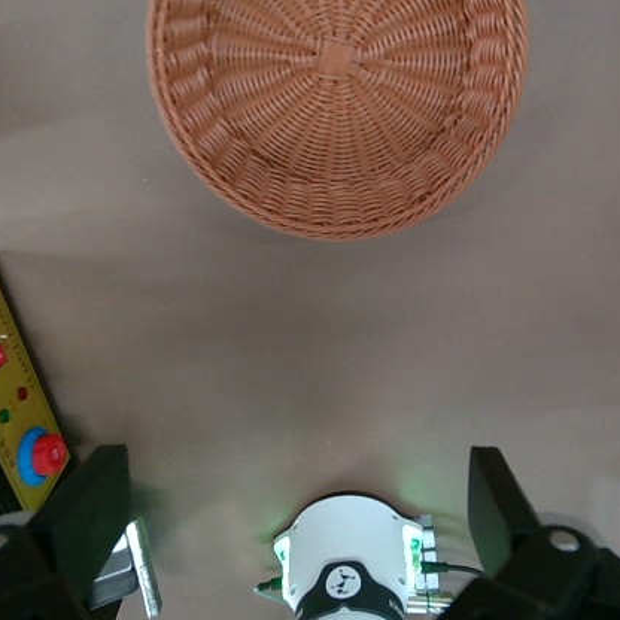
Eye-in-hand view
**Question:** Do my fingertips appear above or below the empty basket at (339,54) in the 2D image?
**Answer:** below

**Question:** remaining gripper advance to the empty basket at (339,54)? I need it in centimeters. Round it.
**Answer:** ~35 cm

